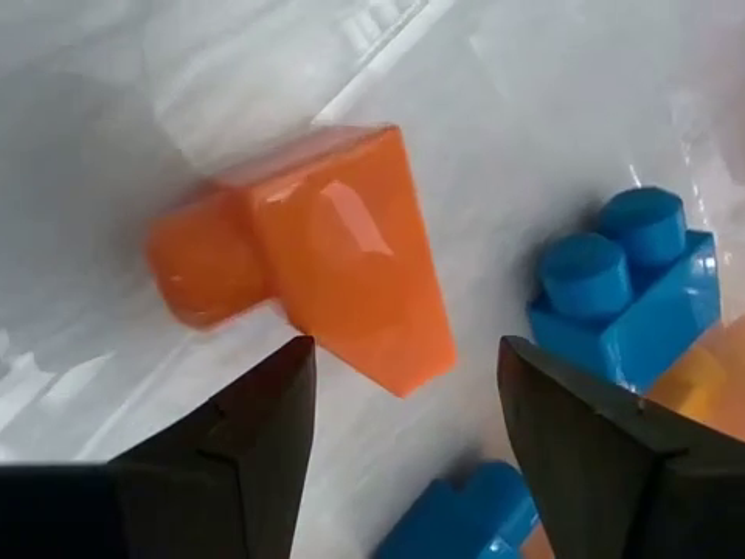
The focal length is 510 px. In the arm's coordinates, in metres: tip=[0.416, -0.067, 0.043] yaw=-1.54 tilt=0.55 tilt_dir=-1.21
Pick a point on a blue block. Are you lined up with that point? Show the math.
Blue block: at (627, 303)
Going straight down, the gripper lands at: (382, 353)
Offset right in the image ≈ 0.097 m
Offset up in the image ≈ 0.000 m
Image right, in the arm's axes = (cos(yaw), sin(yaw)) = (cos(-1.54), sin(-1.54)) = (0.031, -1.000)
Image up, in the arm's axes = (-sin(yaw), cos(yaw)) = (1.000, 0.031)
Move = offset right × image right + offset up × image up = 0.097 × (0.031, -1.000) + 0.000 × (1.000, 0.031) = (0.003, -0.097) m
Target = tip + move = (0.416, -0.067) + (0.003, -0.097) = (0.419, -0.164) m
Length of the move = √(0.003² + (-0.097)²) = 0.097 m
Lined up (within 0.02 m)? 0.097 ≥ 0.02, so no
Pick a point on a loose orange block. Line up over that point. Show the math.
Loose orange block: at (325, 256)
Going straight down, the gripper lands at: (382, 353)
Offset right in the image ≈ -0.015 m
Offset up in the image ≈ 0.023 m
Image right, in the arm's axes = (cos(yaw), sin(yaw)) = (cos(-1.54), sin(-1.54)) = (0.031, -1.000)
Image up, in the arm's axes = (-sin(yaw), cos(yaw)) = (1.000, 0.031)
Move = offset right × image right + offset up × image up = -0.015 × (0.031, -1.000) + 0.023 × (1.000, 0.031) = (0.023, 0.016) m
Target = tip + move = (0.416, -0.067) + (0.023, 0.016) = (0.439, -0.051) m
Length of the move = √(0.023² + 0.016²) = 0.028 m
Lined up already (within 0.02 m)? 0.028 ≥ 0.02, so no
